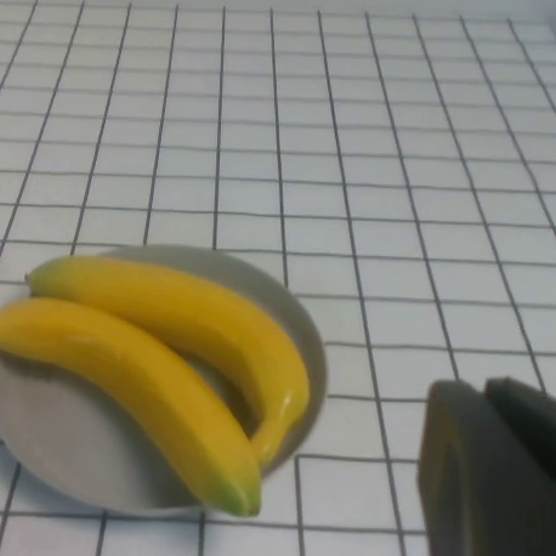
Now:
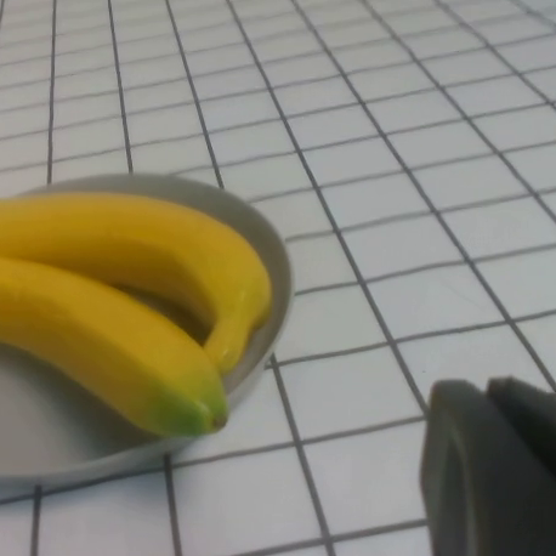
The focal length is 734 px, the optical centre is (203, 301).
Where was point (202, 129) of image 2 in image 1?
[280, 211]
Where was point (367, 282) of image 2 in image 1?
[381, 401]
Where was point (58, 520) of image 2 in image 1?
[117, 545]
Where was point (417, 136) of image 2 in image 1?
[455, 271]
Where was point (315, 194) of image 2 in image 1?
[358, 305]
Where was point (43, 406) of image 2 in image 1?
[117, 443]
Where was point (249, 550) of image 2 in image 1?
out of view
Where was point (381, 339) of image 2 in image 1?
[381, 455]
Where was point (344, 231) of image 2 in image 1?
[374, 347]
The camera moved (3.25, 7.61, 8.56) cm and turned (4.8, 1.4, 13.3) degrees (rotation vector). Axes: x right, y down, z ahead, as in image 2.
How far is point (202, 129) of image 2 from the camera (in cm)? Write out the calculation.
Match in image 1: (280, 211)
Lens distortion: small
With the camera's turn undone = (280, 211) rotated by (-4.8, -1.4, -13.3) degrees = (246, 259)
Disparity in y = 259 - 129 = 130 px
Pixels from centre = 259 - 301 = -42 px
Depth = (focal length * move down - pixels from centre * move ahead) / disparity = (734 * 7.61 - (-42) * 8.56) / 130 = (5585.74 - (-359.52)) / 130 = 5945.26 / 130 = 45.7 cm
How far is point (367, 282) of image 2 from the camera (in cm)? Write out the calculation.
Match in image 1: (381, 401)
Lens distortion: small
With the camera's turn undone = (381, 401) rotated by (-4.8, -1.4, -13.3) degrees = (390, 421)
Disparity in y = 421 - 282 = 139 px
Pixels from centre = 421 - 301 = 120 px
Depth = (focal length * move down - pixels from centre * move ahead) / disparity = (734 * 7.61 - 120 * 8.56) / 139 = (5585.74 - 1027.2) / 139 = 4558.54 / 139 = 32.8 cm
